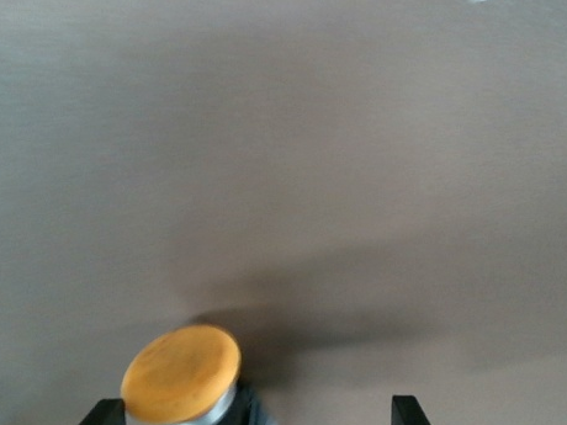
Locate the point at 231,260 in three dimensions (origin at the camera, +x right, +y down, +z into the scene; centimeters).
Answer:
(-1.8, 1.7, 16.5)

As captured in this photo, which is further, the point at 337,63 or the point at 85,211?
the point at 85,211

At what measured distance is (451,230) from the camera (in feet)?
0.505

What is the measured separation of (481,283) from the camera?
161 millimetres

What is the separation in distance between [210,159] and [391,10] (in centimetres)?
6.8

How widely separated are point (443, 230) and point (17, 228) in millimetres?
144

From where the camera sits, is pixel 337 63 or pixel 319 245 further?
pixel 319 245

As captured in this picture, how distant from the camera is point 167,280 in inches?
6.68

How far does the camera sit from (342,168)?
0.149 m

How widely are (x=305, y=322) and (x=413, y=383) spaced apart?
50 millimetres

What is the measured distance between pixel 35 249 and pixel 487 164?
0.154 meters

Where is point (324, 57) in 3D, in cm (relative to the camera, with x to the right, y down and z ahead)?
(1.2, -4.4, 13.6)

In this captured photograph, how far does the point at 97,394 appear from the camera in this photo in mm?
194

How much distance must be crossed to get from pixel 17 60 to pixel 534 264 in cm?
17.4

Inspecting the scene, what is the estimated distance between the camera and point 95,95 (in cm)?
14.5

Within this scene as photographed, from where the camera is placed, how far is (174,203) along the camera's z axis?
0.516 feet

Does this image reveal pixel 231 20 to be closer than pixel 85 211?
Yes

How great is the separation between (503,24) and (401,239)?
0.227 feet

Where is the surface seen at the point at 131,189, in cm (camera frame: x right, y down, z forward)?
(-5.0, -0.8, 15.6)

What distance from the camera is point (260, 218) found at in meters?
0.157

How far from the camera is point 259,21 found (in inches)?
5.28
